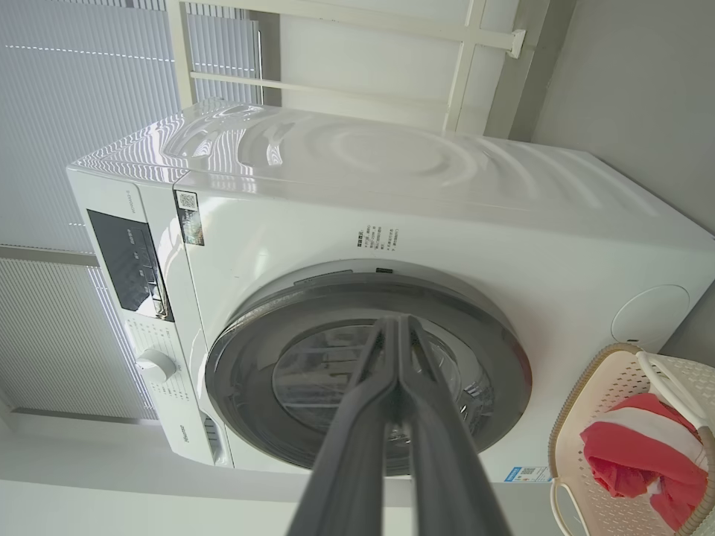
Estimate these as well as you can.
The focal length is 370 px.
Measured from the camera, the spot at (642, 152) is 69 centimetres away.
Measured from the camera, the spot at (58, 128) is 134 centimetres away.
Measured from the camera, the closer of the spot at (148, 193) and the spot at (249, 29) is the spot at (148, 193).
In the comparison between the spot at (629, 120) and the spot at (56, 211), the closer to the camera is the spot at (629, 120).
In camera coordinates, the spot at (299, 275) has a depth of 44 centimetres.
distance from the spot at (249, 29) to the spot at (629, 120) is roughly 106 centimetres
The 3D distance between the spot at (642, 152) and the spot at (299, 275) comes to 72 centimetres.
